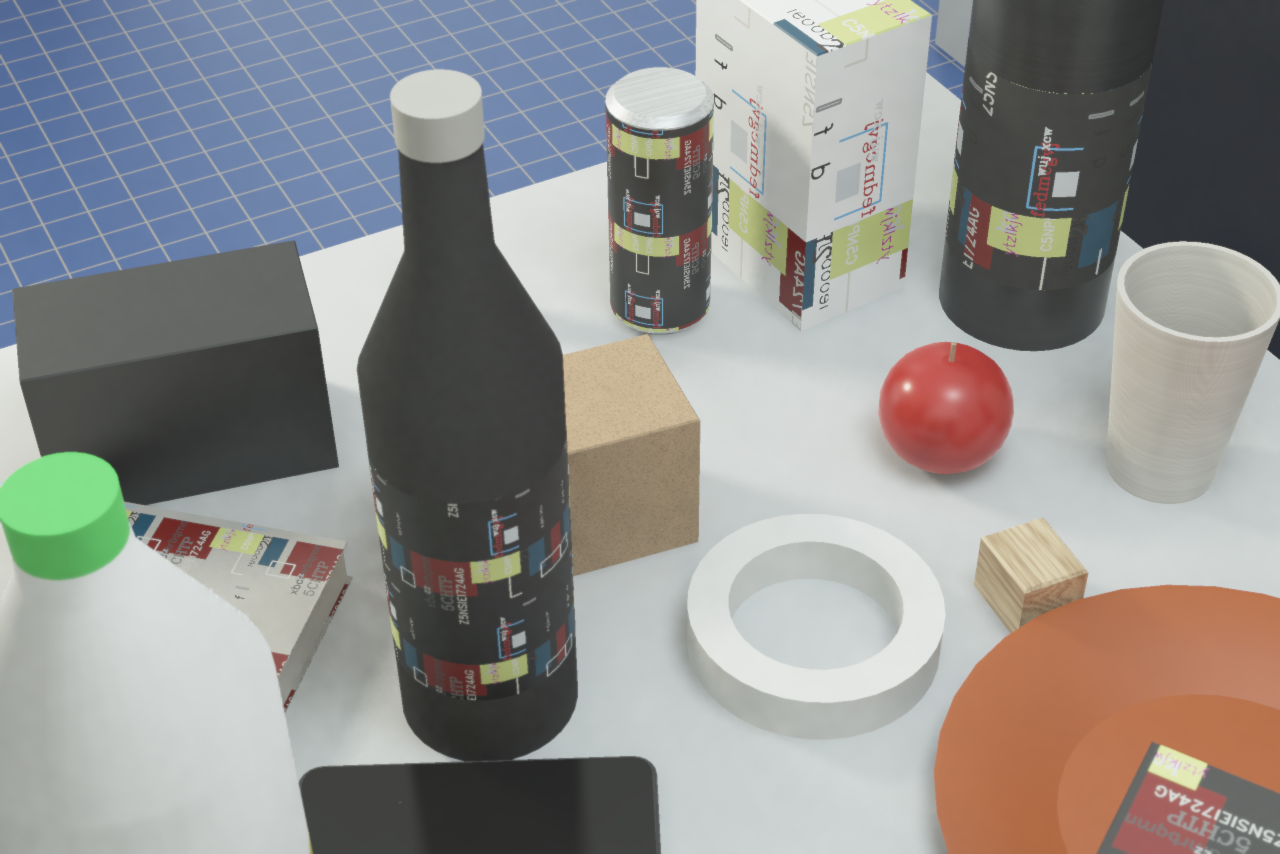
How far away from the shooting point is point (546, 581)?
76.6cm

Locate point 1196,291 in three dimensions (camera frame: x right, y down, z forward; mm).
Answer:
(259, -63, 916)

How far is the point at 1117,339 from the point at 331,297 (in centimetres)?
41.7

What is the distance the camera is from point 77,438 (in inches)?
35.37

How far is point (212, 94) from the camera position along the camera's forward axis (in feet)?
8.784

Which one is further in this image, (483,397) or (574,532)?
(574,532)

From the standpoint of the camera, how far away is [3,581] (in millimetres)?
867

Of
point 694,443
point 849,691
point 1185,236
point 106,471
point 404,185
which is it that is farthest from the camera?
point 1185,236

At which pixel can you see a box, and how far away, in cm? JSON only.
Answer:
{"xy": [814, 145], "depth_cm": 95.3}

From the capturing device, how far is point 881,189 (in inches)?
39.34

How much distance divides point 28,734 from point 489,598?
26.6 cm

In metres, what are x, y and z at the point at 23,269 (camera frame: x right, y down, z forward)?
(-0.749, -0.191, 2.386)

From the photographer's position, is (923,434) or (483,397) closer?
(483,397)

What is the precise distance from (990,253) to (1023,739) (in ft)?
0.912

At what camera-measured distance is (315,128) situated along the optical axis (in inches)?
102.85

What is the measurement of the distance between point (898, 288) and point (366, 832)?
43.6cm

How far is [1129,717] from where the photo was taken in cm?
82.9

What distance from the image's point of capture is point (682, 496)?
89.0 cm
